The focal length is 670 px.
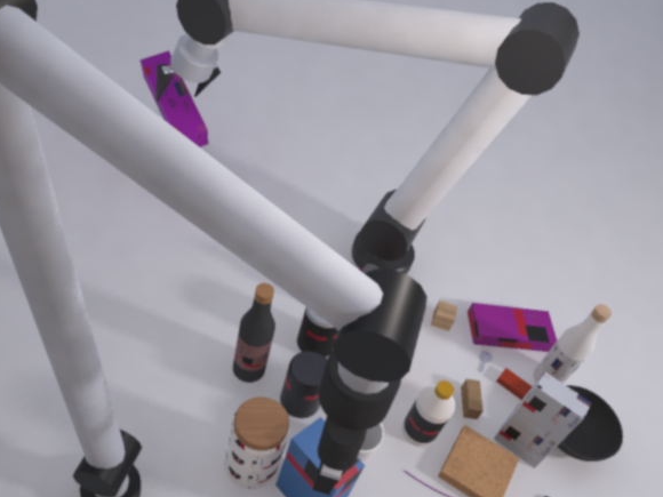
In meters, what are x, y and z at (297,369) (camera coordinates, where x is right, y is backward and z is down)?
(-0.056, -1.106, 0.202)

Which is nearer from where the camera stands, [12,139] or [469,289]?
[12,139]

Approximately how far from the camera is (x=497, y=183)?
1739 mm

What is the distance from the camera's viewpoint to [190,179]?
19.48 inches

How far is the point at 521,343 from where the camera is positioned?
4.457ft

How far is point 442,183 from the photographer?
1233 mm

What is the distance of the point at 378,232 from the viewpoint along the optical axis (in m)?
1.35

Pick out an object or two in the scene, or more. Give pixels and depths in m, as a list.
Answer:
- box (542, 419): 1.116 m
- block (444, 315): 1.343 m

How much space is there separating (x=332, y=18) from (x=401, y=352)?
749 millimetres

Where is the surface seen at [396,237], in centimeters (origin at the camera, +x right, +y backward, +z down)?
(13.0, -133.8, -2.3)

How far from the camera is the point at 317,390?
109.9 cm

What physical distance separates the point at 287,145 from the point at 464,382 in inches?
29.42

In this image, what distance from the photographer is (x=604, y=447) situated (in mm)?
1228

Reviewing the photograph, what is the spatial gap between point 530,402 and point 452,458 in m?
0.17

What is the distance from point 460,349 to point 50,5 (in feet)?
4.80

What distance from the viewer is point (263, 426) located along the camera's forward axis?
38.69 inches
